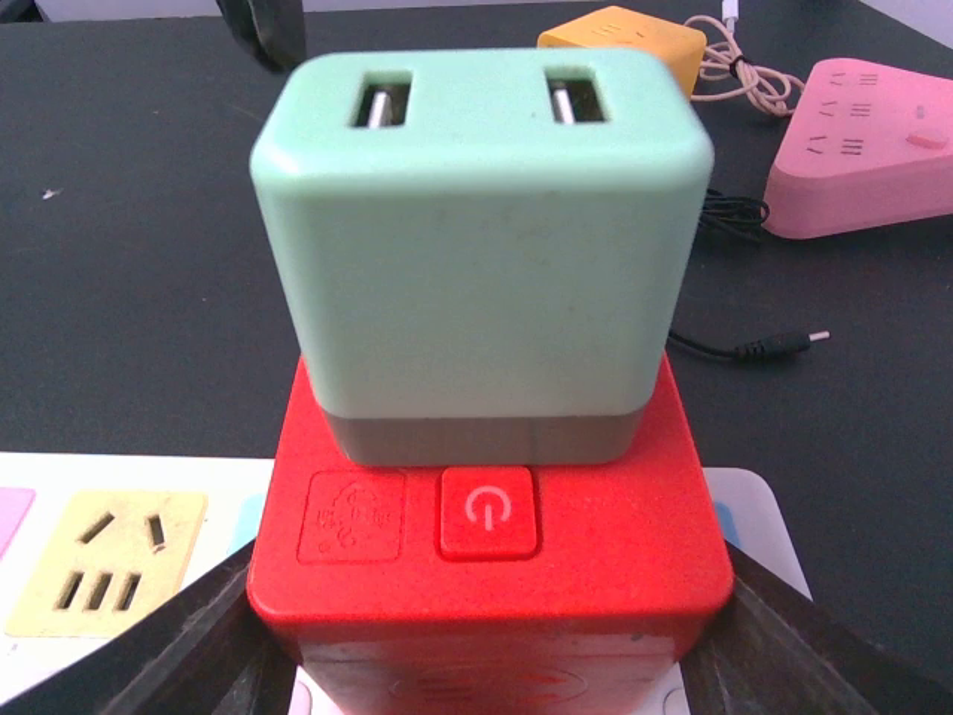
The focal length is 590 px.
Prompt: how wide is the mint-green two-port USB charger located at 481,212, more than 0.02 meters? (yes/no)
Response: Yes.

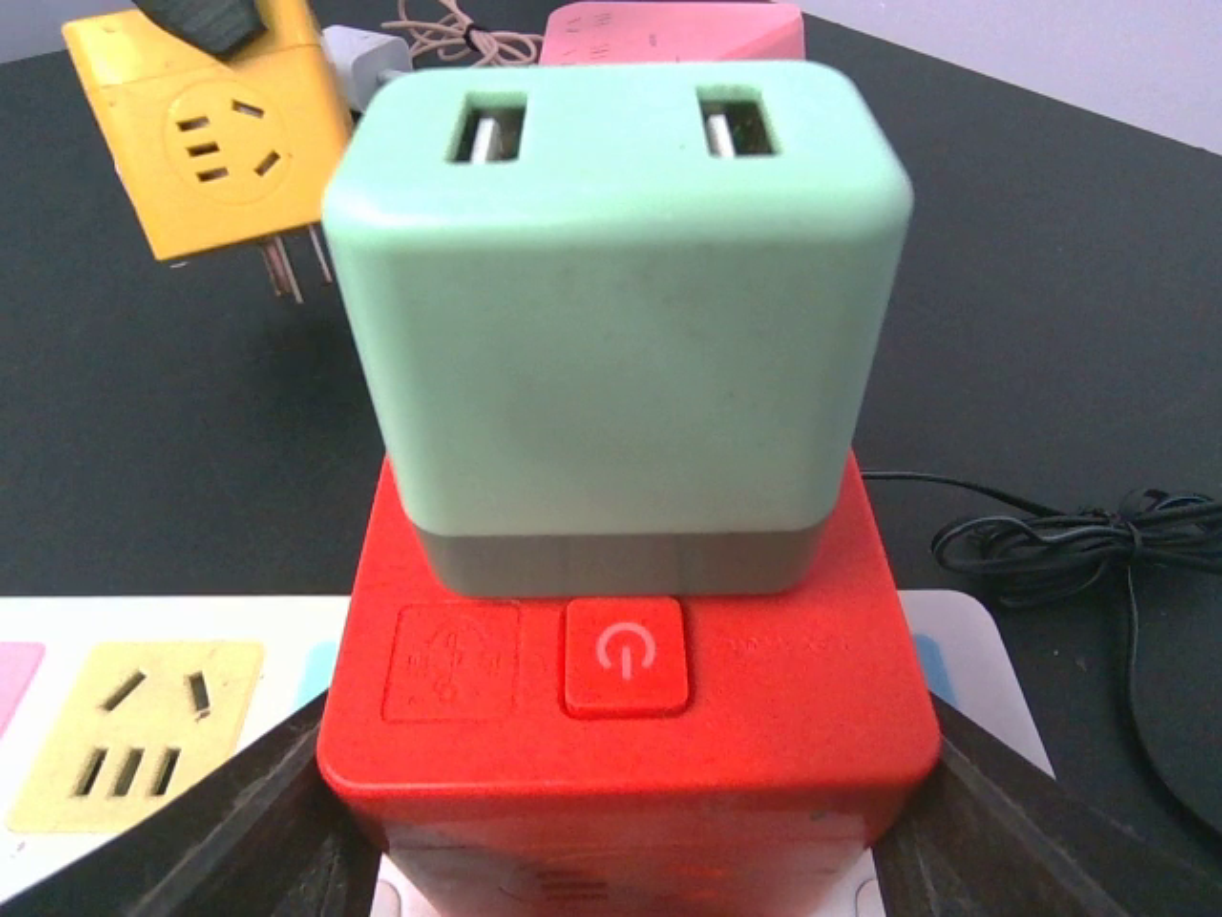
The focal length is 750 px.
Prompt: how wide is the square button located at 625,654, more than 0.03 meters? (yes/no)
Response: No.

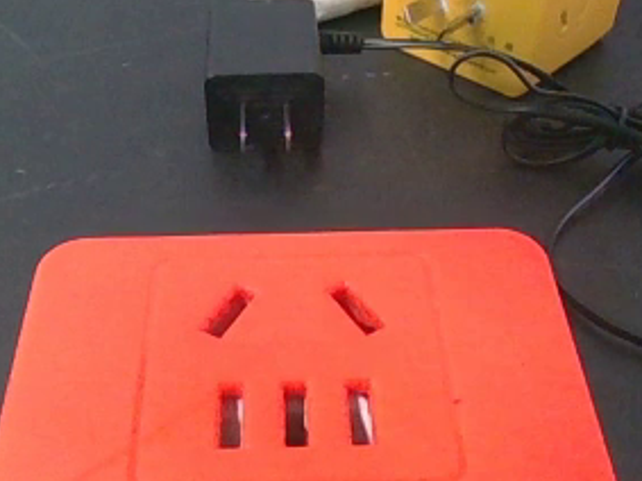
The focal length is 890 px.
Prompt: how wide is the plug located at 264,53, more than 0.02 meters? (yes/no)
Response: Yes.

